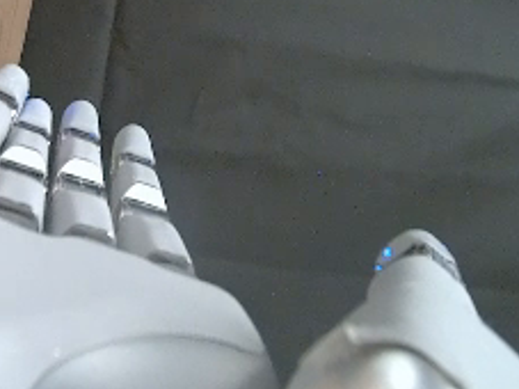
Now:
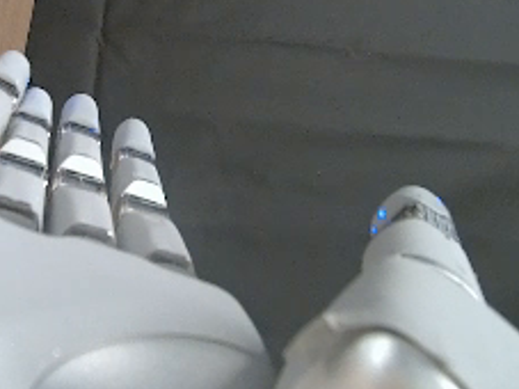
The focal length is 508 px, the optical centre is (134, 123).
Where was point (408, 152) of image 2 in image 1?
[450, 88]
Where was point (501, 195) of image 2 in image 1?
out of view
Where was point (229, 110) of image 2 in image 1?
[263, 32]
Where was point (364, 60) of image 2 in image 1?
out of view
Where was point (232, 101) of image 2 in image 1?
[266, 22]
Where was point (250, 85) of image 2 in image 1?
[287, 6]
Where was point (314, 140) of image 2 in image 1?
[351, 69]
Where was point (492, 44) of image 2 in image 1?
out of view
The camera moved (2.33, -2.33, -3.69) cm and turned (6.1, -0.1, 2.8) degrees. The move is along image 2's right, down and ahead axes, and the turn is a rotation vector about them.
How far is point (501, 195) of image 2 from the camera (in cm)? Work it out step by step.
Same point in image 1: out of view, so can't triangulate
Depth by eye ~ 55.9 cm
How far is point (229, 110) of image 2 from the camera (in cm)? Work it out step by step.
Same point in image 1: (263, 32)
Lens distortion: small, but non-square pixels can throw off triangulation
Depth by eye ~ 55.2 cm
